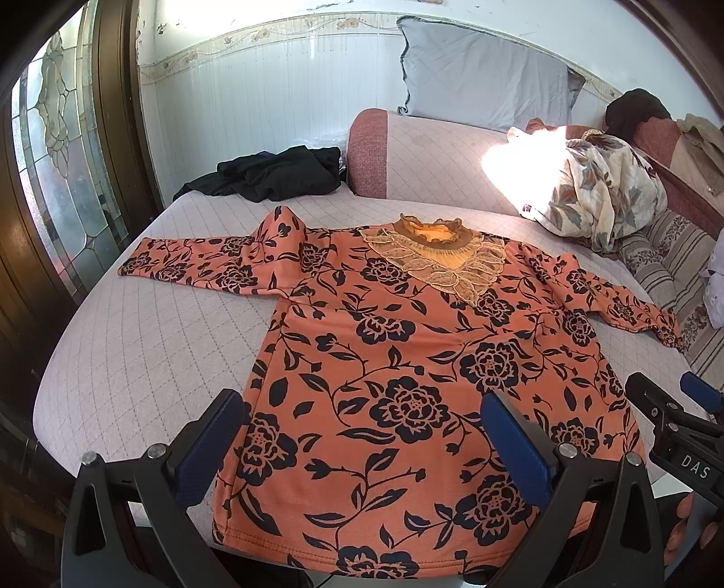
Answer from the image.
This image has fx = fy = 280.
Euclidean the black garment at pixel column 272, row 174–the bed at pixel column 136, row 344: 0.470 meters
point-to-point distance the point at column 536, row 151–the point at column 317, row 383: 0.735 meters
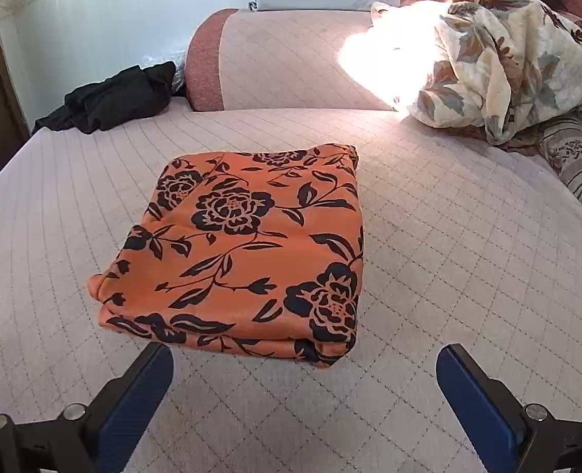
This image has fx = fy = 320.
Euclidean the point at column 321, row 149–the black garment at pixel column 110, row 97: 0.517 meters
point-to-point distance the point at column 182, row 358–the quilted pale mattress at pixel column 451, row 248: 0.311 meters
